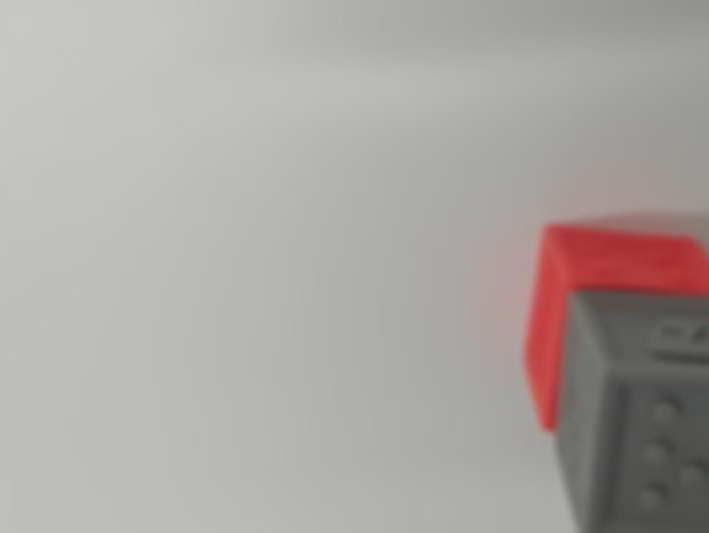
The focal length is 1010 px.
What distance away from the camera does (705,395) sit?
0.866 feet

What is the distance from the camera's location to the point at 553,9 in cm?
33.5

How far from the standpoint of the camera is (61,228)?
0.37m

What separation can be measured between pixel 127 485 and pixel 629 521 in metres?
0.20

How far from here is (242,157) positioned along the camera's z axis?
0.36 metres

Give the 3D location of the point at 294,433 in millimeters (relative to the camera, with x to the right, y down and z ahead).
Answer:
(-23, 62, 390)

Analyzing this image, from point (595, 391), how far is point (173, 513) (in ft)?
0.65

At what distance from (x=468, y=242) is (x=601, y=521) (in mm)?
118

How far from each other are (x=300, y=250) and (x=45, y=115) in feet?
0.33

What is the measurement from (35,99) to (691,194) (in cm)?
23.1

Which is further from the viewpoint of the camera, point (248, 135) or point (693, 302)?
point (248, 135)

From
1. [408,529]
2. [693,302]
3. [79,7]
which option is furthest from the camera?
[408,529]

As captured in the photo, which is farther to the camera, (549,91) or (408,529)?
(408,529)

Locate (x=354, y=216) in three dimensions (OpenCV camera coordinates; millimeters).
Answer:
(0, -18, 361)

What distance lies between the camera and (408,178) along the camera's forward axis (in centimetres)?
35.6

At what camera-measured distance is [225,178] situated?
359mm

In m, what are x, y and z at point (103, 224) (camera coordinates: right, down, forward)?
(-0.089, -0.015, 0.367)

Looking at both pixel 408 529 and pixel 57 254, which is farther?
pixel 408 529

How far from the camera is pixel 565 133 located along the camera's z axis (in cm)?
34.8

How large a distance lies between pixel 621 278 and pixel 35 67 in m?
0.21

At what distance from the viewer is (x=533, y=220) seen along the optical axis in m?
0.36

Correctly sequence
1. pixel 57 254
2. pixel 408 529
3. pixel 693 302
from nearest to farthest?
pixel 693 302 < pixel 57 254 < pixel 408 529

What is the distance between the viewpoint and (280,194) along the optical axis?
0.36 m
